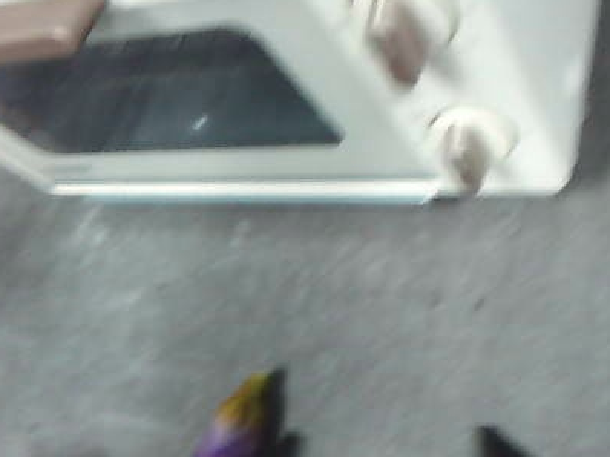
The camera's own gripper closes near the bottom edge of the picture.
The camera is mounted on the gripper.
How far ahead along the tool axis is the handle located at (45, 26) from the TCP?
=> 6.5 inches
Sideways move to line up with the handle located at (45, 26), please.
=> 4.9 inches to the left
